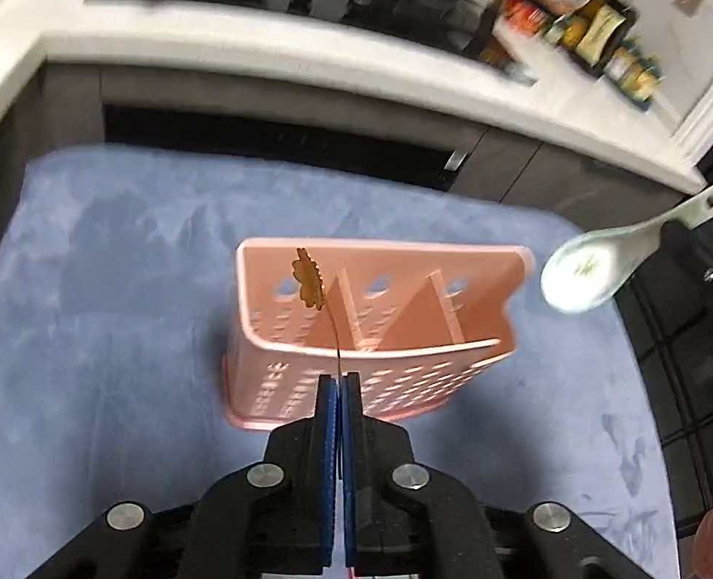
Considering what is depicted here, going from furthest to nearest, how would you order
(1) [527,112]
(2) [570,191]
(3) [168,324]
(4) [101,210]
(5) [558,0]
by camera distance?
(5) [558,0] → (2) [570,191] → (1) [527,112] → (4) [101,210] → (3) [168,324]

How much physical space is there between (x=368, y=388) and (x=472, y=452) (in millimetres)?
155

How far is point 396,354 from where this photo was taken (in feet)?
0.718

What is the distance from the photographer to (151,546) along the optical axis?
0.206ft

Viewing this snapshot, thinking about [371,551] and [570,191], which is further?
[570,191]

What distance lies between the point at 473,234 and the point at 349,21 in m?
0.392

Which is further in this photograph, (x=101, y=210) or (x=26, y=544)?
(x=101, y=210)

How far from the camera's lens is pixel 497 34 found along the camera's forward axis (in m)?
0.802

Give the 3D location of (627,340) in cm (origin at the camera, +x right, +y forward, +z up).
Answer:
(34.6, 50.3, -6.9)

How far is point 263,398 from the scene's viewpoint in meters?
0.268

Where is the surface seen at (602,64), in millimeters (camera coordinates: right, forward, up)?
(597, 871, 529)

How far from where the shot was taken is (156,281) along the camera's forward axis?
0.352 meters

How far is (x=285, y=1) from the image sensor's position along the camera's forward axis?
597 millimetres

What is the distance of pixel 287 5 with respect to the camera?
58.9cm

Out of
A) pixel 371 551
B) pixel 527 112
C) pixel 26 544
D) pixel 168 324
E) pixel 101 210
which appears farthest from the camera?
pixel 527 112

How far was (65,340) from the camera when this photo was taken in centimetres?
29.8

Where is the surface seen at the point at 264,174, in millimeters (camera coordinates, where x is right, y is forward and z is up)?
(-95, 453, 119)

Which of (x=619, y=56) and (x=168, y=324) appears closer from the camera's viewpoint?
(x=168, y=324)

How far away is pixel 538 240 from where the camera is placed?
1.779ft

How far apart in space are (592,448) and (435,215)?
0.307 meters

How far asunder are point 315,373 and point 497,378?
0.786 feet

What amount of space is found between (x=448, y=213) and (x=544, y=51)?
0.689m

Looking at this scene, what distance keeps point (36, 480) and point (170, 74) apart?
1.672ft
